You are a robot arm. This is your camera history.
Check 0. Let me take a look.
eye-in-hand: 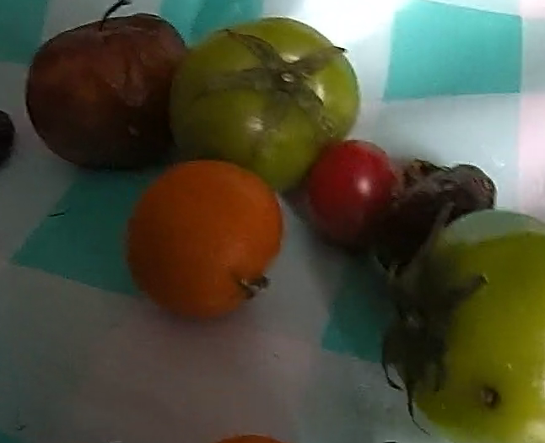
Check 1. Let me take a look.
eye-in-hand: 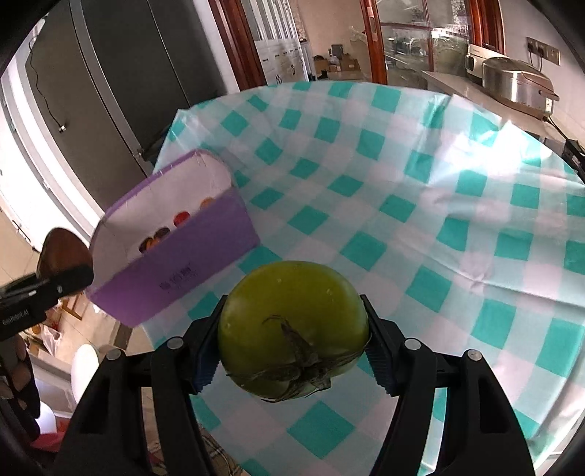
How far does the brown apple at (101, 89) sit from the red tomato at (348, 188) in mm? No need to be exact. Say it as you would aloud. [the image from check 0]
Eighty-eight millimetres.
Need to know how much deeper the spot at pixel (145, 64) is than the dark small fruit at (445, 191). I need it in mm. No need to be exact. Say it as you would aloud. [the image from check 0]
Thirty-four millimetres.
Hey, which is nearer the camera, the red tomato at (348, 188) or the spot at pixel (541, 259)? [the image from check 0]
The spot at pixel (541, 259).
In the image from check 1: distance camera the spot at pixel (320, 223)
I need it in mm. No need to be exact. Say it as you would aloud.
Three hundred seventy millimetres.
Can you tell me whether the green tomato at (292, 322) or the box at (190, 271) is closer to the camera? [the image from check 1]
The green tomato.
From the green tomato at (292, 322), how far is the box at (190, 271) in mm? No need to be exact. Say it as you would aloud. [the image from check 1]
Two hundred seventy-nine millimetres.
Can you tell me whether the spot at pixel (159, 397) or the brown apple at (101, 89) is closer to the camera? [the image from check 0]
The spot at pixel (159, 397).
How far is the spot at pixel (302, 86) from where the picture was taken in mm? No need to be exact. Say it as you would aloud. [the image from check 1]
Four hundred sixty-five millimetres.
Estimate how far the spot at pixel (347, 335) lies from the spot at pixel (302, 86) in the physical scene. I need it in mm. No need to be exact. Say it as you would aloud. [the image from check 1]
Five hundred seventy-three millimetres.
